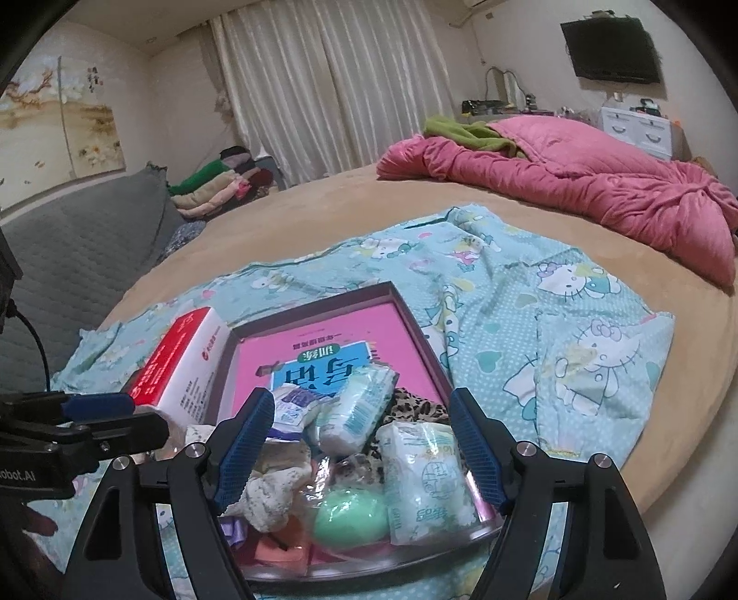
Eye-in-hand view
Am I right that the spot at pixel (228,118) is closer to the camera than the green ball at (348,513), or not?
No.
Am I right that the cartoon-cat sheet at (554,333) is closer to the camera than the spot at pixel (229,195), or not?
Yes.
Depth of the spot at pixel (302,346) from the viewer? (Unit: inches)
13.3 in.
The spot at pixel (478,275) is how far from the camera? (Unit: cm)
36.9 cm.
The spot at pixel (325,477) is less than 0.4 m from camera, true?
Yes.
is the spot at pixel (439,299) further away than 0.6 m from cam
No.
